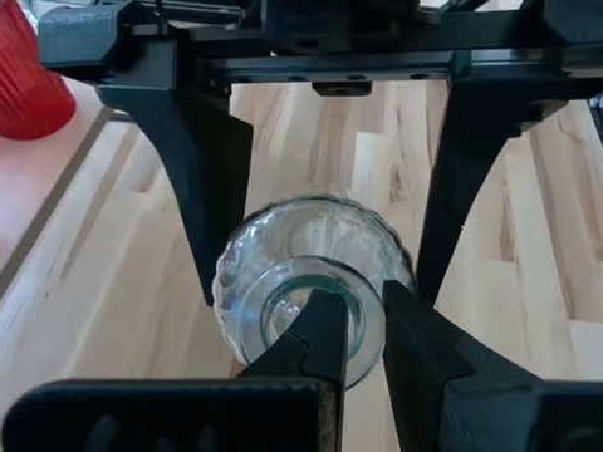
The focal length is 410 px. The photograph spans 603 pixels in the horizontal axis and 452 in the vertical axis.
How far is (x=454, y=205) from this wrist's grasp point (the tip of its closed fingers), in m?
0.038

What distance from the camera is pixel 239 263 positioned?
0.117m

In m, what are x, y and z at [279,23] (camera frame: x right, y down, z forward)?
(-0.006, -0.058, 0.116)

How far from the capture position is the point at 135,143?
511 millimetres

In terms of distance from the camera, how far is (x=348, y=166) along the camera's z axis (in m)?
0.485

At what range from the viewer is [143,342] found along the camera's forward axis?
0.375 meters

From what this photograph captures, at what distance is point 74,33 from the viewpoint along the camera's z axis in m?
0.125

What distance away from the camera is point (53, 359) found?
368mm

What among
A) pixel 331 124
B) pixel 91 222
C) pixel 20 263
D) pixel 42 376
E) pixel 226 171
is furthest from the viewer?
pixel 331 124

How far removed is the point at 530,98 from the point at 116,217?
43.5 cm

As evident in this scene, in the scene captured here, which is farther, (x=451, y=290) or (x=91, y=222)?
(x=91, y=222)

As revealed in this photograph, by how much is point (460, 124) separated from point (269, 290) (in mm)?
68

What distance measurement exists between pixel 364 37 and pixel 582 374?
0.375 meters

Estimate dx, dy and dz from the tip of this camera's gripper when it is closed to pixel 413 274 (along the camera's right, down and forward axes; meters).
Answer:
(0.017, -0.005, 0.015)

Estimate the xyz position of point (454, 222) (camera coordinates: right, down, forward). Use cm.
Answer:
(4.5, -0.1, 11.8)

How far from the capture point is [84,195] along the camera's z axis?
46.7 cm

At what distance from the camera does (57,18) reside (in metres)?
0.127

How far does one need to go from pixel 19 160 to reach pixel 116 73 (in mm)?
225

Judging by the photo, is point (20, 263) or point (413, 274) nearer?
point (413, 274)

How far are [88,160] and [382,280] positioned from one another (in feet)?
1.573

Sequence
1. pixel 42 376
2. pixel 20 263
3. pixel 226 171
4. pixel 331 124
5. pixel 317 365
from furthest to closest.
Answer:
pixel 331 124 → pixel 42 376 → pixel 20 263 → pixel 226 171 → pixel 317 365

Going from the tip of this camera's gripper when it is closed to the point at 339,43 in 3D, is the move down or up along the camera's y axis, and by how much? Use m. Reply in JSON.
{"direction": "up", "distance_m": 0.074}

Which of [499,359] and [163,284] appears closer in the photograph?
[499,359]

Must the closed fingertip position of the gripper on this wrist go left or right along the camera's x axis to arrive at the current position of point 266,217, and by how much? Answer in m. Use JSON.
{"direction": "left", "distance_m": 0.028}

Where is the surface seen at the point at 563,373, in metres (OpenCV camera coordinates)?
(0.235, 0.132, 0.345)

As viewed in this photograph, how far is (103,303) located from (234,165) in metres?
0.301

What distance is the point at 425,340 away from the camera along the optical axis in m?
0.071
